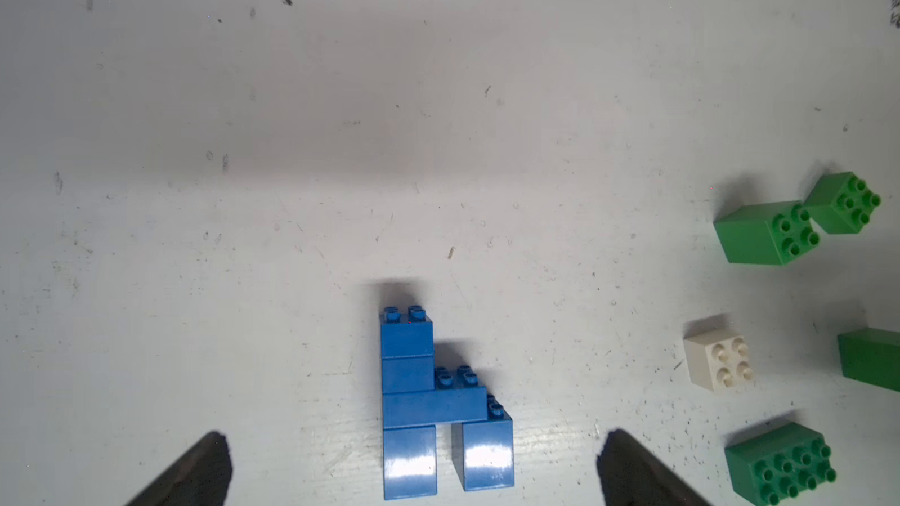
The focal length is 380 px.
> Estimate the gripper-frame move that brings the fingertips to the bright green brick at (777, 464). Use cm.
Right 25.7 cm, down 16.9 cm and forward 10.7 cm
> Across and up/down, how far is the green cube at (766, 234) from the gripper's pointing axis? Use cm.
Right 23.7 cm and down 2.8 cm
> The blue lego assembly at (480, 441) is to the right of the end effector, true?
Yep
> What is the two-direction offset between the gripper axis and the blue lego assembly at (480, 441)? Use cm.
Right 4.1 cm and down 12.0 cm
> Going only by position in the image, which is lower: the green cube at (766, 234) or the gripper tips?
The gripper tips
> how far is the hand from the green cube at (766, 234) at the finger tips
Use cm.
29.0 cm
